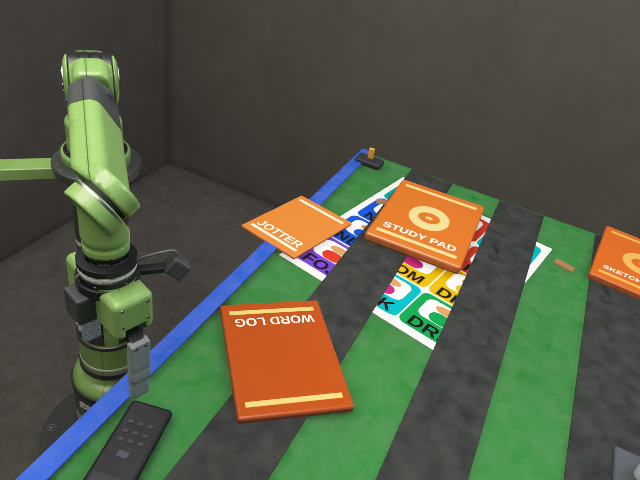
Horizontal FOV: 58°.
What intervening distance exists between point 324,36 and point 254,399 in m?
1.739

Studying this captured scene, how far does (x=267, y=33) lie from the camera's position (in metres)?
2.416

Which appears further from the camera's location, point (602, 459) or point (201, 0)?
point (201, 0)

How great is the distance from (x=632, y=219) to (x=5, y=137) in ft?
7.510

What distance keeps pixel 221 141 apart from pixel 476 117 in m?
1.229

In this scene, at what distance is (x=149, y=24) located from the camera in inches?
98.24

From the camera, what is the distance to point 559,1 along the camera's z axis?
6.244ft

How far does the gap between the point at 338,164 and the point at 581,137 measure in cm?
99.3

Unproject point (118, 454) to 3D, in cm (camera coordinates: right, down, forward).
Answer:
(-29.3, 31.2, 83.9)

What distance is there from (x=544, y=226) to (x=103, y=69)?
4.168 ft

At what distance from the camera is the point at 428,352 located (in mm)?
1131

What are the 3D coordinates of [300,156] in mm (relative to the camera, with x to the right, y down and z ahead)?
(-89, -382, 2641)

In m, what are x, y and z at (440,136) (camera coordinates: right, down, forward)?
(0.482, -0.414, 2.305)

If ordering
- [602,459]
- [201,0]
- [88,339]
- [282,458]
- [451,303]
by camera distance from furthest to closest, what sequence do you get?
[201,0] > [451,303] > [602,459] > [282,458] > [88,339]

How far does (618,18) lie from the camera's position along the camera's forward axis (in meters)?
1.855

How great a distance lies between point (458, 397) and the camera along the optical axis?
1045mm

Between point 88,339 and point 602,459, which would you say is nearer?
point 88,339

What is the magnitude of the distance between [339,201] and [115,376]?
719mm

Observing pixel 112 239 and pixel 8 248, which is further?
pixel 8 248

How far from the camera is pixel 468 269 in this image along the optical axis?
4.497 feet

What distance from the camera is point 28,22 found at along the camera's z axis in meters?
1.947

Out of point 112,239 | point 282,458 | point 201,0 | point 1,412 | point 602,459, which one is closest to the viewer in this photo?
point 112,239

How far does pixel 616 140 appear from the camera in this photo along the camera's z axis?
203.2 cm
